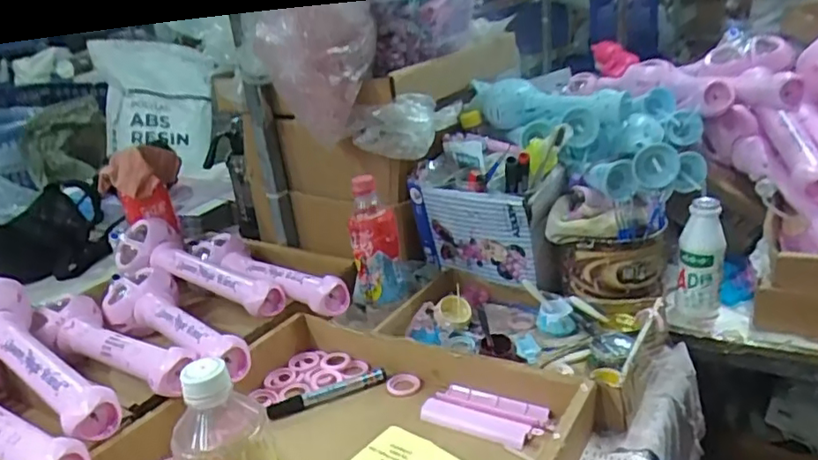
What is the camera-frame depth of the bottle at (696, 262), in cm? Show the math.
Opposite edges: (708, 196), (692, 327)
Physical span parallel to the image plane ≈ 15.9 cm
Apparent span = √((708 − 692)² + (327 − 196)²) = 132 px
Focal length ≈ 600 px
Depth = focal length × physical span ÷ apparent span = 600 × 15.9 ÷ 132 = 72.3 cm
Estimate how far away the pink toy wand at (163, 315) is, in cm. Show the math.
Opposite edges: (107, 290), (250, 354)
Physical span parallel to the image plane ≈ 19.7 cm
Apparent span = √((250 − 107)² + (354 − 290)²) = 157 px
Depth = focal length × physical span ÷ apparent span = 600 × 19.7 ÷ 157 = 75.3 cm
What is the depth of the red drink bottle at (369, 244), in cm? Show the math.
Opposite edges: (367, 174), (381, 304)
Physical span parallel to the image plane ≈ 16.9 cm
Apparent span = √((381 − 367)² + (304 − 174)²) = 131 px
Depth = focal length × physical span ÷ apparent span = 600 × 16.9 ÷ 131 = 77.4 cm
